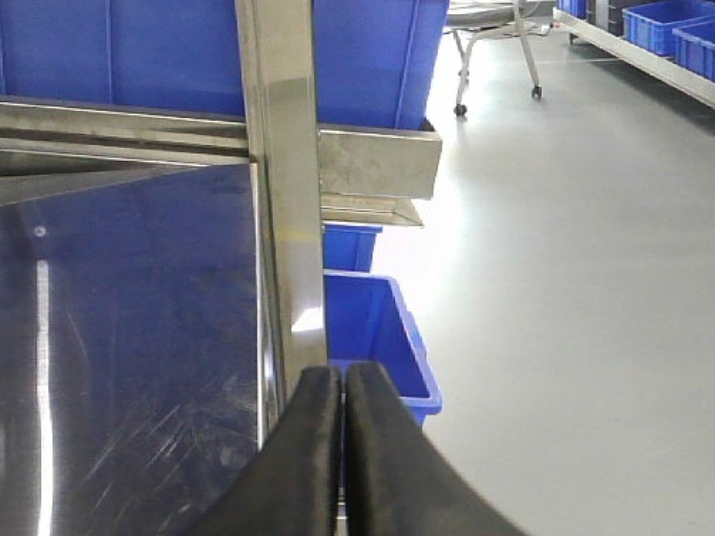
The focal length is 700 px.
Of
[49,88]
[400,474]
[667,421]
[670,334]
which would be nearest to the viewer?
[400,474]

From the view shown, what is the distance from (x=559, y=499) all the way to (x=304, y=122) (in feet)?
3.115

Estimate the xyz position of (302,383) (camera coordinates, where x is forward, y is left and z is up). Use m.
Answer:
(0.106, 0.008, -0.017)

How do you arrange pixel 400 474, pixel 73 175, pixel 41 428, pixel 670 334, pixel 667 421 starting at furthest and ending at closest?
pixel 670 334 > pixel 667 421 > pixel 73 175 > pixel 41 428 > pixel 400 474

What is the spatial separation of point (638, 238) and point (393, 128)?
1663 mm

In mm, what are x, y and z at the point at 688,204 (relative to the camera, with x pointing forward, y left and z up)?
(2399, -1106, 216)

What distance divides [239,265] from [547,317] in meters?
1.447

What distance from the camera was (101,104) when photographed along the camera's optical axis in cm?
65.9

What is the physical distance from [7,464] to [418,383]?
2.566ft

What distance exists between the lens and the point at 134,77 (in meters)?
0.684

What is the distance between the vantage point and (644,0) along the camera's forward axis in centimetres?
359.2

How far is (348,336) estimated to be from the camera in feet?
4.194

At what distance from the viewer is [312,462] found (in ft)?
0.281

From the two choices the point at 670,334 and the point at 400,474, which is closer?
the point at 400,474

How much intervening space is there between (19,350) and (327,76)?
1.413ft

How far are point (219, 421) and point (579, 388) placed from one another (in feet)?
4.406

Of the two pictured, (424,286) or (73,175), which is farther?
(424,286)

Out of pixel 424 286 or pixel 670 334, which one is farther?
pixel 424 286

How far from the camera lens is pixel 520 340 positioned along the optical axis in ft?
5.633

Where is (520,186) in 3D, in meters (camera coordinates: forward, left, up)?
(2.535, -0.583, 0.291)

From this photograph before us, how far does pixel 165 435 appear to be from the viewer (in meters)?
0.334

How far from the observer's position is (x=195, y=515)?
0.295 meters

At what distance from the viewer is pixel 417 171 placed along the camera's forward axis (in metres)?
0.720
